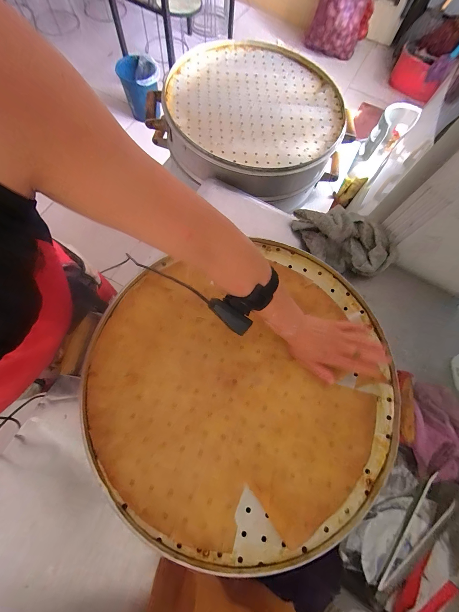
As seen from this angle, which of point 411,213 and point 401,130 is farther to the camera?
point 401,130

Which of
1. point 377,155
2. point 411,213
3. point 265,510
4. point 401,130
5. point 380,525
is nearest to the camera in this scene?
point 265,510

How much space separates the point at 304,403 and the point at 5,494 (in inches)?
21.97

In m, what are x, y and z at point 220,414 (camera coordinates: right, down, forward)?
(-0.016, 0.183, 0.418)

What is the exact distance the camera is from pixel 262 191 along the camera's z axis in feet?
2.382

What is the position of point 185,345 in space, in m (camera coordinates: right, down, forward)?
(-0.079, 0.070, 0.440)

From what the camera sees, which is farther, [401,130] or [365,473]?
[401,130]

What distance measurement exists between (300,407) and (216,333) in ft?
0.641

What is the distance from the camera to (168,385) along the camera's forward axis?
0.426 m

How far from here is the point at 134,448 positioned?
0.398 m

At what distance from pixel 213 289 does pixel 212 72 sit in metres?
0.779

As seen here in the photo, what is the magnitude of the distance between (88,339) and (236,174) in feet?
1.787

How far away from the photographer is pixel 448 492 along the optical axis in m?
0.461

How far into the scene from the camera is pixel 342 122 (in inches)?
29.52

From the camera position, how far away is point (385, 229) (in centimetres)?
58.6

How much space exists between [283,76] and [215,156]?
1.469 ft

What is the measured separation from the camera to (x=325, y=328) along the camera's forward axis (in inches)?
16.60

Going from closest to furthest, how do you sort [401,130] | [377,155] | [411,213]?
[411,213]
[401,130]
[377,155]

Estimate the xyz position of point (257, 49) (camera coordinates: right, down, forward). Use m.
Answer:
(0.093, -0.863, 0.831)

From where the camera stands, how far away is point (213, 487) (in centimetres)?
38.7

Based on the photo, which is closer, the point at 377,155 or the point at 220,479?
the point at 220,479

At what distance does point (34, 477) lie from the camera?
0.471m

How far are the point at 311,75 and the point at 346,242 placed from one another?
0.648 m
